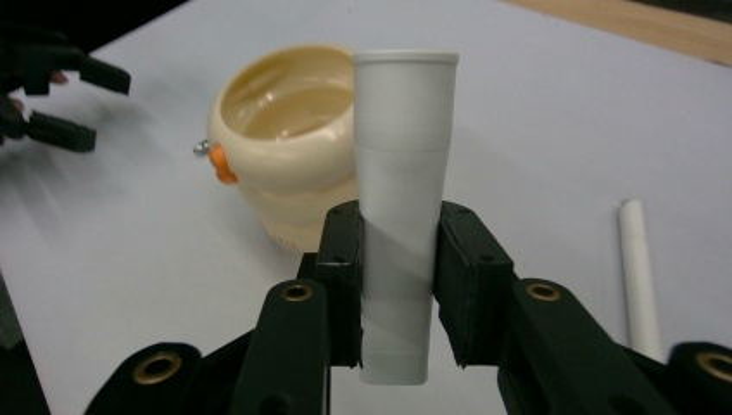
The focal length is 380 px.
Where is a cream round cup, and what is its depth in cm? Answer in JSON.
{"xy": [285, 147], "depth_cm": 17.4}
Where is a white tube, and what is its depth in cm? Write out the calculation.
Location: (401, 215)
Endpoints: (405, 51), (405, 384)
Size in pixels = 384 − 51 = 333 px
Physical size ≈ 7.9 cm
Distance = focal length × physical size / size in pixels = 380 × 7.9 / 333 = 9.0 cm
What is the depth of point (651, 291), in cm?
20.3
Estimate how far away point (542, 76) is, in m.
0.320
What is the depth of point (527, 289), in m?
0.069
